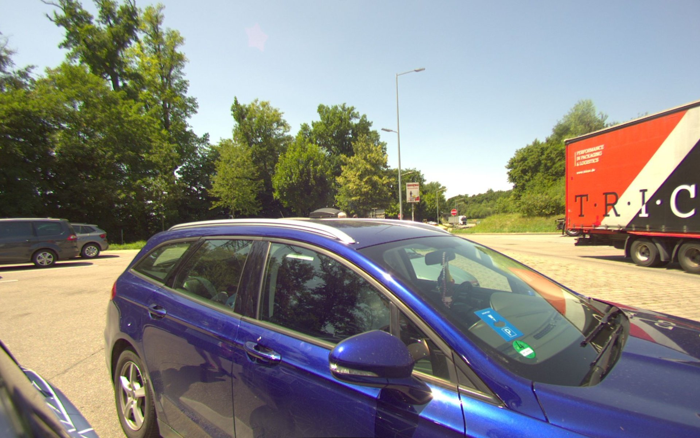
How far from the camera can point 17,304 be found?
6800mm

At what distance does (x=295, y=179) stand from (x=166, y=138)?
38.5 ft

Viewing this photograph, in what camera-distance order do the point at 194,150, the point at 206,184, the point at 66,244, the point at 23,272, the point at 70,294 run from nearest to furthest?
the point at 70,294 → the point at 23,272 → the point at 66,244 → the point at 206,184 → the point at 194,150

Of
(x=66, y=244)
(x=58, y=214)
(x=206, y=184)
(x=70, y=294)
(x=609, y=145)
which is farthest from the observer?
(x=206, y=184)

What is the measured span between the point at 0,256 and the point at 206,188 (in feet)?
85.7

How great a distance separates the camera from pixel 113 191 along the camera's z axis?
24934 millimetres

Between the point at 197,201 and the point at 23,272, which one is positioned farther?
the point at 197,201

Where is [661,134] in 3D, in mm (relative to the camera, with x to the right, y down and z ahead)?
(8141, -2088, 9359)

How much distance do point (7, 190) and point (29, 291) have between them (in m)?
18.2

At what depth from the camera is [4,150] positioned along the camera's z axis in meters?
20.8

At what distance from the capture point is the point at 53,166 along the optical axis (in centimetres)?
2286

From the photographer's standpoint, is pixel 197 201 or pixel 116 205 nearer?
pixel 116 205

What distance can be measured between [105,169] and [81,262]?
1506 cm

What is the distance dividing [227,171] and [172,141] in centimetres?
905

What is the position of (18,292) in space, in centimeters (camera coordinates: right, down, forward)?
(-732, 164, 817)

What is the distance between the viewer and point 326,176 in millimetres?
35753

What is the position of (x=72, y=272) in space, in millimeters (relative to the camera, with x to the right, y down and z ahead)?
(-8657, 1700, 11554)

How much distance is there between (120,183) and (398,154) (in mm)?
19754

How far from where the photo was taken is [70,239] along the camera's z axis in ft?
43.4

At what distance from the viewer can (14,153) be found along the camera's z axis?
20678mm

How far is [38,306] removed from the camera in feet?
22.2

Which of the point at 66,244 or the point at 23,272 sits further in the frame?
the point at 66,244

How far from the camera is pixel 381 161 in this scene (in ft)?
79.4
